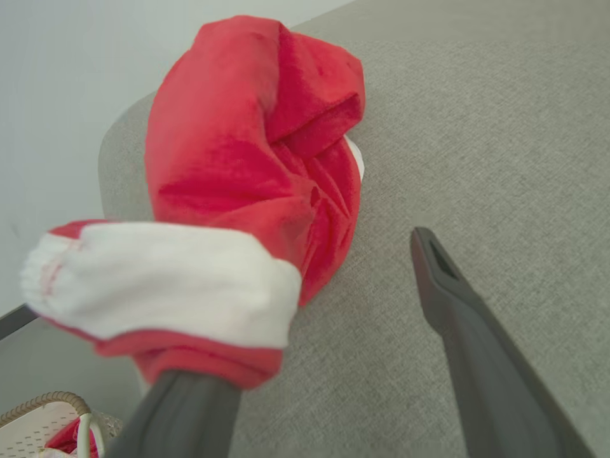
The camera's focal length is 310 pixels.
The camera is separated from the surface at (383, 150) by 209 mm.
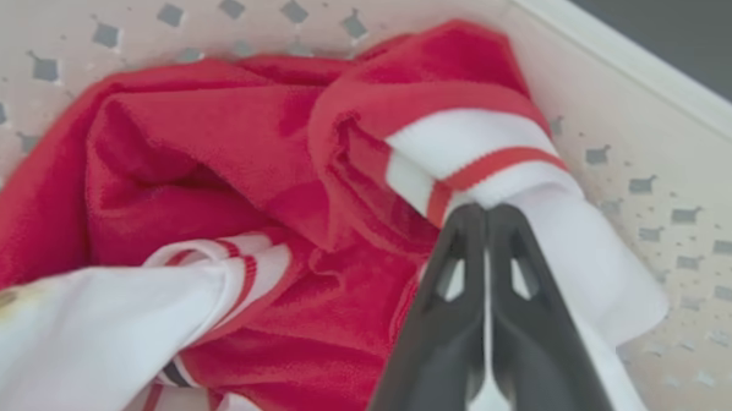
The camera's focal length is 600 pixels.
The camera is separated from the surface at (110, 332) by 134 mm.
